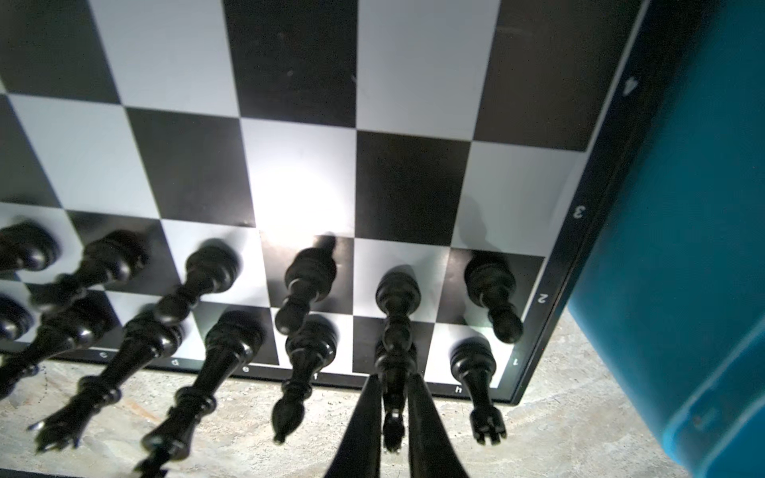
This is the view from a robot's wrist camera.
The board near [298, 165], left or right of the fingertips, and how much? Left 26 millimeters
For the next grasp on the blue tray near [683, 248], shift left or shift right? Right
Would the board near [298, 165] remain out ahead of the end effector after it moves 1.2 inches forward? No
